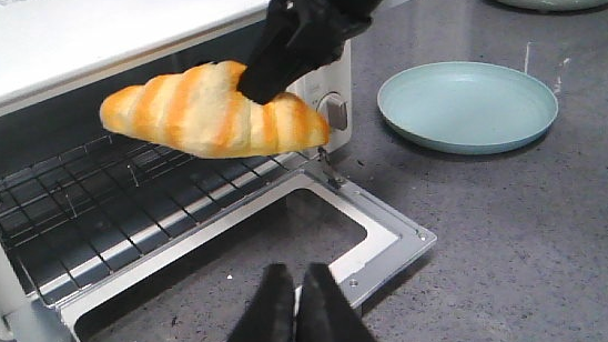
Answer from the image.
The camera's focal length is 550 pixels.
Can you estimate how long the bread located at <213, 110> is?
6.0 inches
